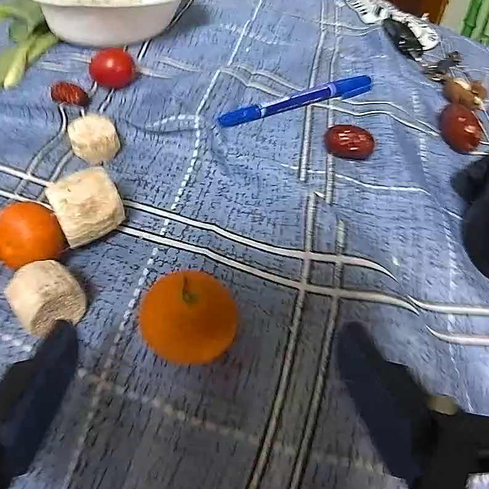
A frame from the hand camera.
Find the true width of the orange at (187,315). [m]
0.037 metres
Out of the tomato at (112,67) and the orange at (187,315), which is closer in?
the orange
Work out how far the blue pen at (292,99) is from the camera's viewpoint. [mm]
243 millimetres
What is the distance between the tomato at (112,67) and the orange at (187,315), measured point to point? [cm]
18.1 centimetres
